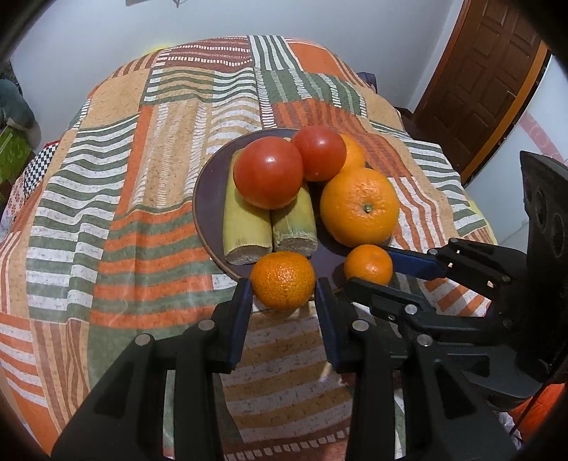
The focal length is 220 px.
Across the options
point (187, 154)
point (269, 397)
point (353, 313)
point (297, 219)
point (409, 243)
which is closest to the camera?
point (353, 313)

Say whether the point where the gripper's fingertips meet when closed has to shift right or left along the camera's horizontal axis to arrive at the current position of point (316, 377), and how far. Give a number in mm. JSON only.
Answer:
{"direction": "right", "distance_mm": 22}

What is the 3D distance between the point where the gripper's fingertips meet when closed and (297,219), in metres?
0.051

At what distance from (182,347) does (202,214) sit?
0.131m

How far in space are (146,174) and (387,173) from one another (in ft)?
0.928

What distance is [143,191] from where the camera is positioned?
0.186m

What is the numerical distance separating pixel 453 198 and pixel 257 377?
0.331 m

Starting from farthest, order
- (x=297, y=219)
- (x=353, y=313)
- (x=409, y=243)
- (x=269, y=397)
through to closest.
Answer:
(x=409, y=243) > (x=297, y=219) > (x=269, y=397) > (x=353, y=313)

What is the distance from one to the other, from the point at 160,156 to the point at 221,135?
3.02 inches

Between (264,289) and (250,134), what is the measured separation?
190 millimetres

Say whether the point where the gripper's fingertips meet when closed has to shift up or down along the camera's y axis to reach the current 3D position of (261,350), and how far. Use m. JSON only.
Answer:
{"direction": "down", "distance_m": 0.051}

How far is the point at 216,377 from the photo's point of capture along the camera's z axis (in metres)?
0.119

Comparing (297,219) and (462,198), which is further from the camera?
(462,198)

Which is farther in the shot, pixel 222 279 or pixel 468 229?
pixel 468 229

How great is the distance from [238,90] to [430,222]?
0.331 m

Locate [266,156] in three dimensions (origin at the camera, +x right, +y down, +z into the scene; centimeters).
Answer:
(-1.1, -4.4, 12.8)

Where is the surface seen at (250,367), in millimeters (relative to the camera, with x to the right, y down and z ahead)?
(-24, 95, 126)

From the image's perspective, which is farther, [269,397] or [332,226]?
[332,226]

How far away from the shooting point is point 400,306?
0.343 ft

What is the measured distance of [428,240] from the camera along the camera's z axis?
0.209 m

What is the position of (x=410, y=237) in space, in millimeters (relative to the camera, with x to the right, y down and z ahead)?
(133, 9, 204)

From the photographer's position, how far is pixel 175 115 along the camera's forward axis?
0.248 meters

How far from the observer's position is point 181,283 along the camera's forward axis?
0.511 ft

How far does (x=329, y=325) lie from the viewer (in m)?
0.081

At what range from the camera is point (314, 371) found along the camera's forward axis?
12.9 cm

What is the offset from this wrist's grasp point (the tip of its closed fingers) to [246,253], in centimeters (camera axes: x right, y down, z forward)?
(-2.7, -1.7, 2.1)

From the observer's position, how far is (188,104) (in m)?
0.261
